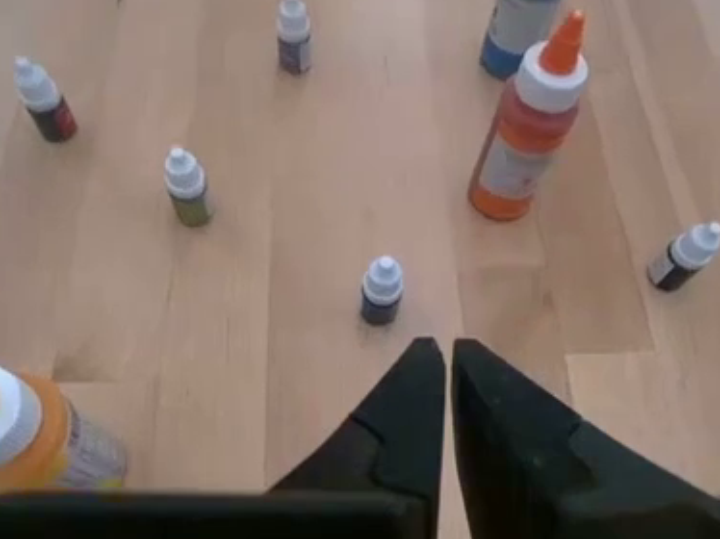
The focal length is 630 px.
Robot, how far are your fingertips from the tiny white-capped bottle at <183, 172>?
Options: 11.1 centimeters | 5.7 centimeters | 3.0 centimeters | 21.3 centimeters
21.3 centimeters
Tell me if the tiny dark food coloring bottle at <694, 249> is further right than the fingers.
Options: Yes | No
Yes
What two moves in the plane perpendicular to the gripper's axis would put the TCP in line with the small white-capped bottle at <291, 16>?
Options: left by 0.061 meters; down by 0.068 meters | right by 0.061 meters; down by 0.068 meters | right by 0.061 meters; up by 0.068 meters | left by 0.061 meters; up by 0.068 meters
left by 0.061 meters; up by 0.068 meters
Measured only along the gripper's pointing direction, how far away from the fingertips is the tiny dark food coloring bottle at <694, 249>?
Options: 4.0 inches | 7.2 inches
7.2 inches
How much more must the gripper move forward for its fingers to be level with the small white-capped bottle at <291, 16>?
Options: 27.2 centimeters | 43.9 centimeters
27.2 centimeters
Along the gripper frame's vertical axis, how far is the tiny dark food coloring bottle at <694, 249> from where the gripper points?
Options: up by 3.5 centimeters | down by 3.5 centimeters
down by 3.5 centimeters
